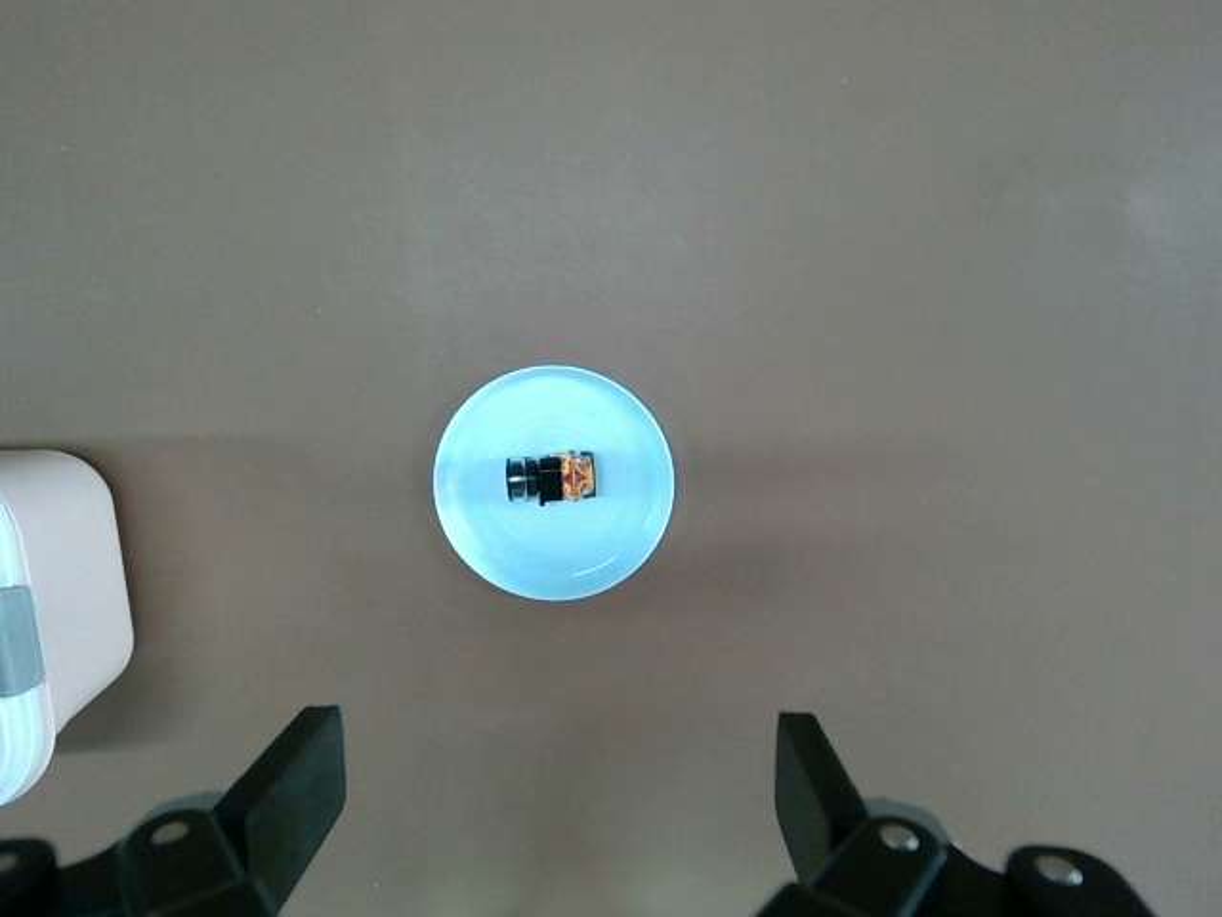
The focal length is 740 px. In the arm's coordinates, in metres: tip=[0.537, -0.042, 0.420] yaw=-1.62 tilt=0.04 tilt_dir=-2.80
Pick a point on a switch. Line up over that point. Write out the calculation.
Switch: pixel (554, 478)
Spot straight below the gripper: (589, 462)
Gap right in the picture ≈ -0.027 m
Gap up in the picture ≈ -0.010 m
Picture right, in the arm's axes = (cos(yaw), sin(yaw)) = (cos(-1.62), sin(-1.62)) = (-0.049, -0.999)
Picture up, in the arm's axes = (-sin(yaw), cos(yaw)) = (0.999, -0.049)
Move = gap right × picture right + gap up × picture up = -0.027 × (-0.049, -0.999) + (-0.010) × (0.999, -0.049) = (-0.009, 0.027) m
New position = tip + move = (0.537, -0.042) + (-0.009, 0.027) = (0.528, -0.015) m
Length of the move = √((-0.009)² + 0.027²) = 0.028 m
Lined up already (within 0.02 m)? 0.028 ≥ 0.02, so no
